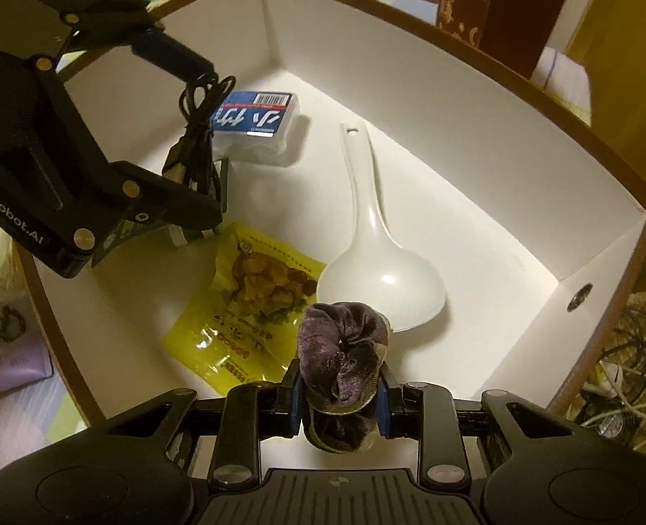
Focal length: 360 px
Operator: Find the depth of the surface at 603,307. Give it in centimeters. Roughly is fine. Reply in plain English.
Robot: The surface at 603,307 lies at roughly 12 cm from the camera.
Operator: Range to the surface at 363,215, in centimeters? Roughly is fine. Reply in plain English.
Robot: The surface at 363,215 appears at a camera distance of 25 cm.
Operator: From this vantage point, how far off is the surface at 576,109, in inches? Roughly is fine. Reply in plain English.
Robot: The surface at 576,109 is at a depth of 12 in.
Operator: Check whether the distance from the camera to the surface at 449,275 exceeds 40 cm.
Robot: no
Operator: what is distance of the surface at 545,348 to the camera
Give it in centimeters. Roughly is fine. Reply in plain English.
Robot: The surface at 545,348 has a depth from the camera of 16 cm.
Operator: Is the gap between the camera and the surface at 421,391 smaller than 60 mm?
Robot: no
